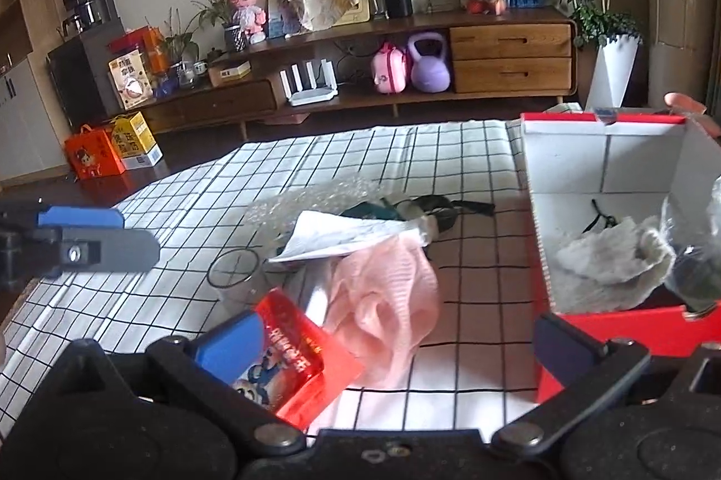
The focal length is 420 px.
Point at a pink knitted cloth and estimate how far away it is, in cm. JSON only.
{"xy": [386, 297], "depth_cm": 29.9}
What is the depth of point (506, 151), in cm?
60.2
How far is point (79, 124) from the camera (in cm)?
210.8
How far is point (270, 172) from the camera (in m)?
0.66
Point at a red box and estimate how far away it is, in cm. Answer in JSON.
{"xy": [636, 162], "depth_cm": 43.7}
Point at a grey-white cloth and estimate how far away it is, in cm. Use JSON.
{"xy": [608, 270], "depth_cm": 30.8}
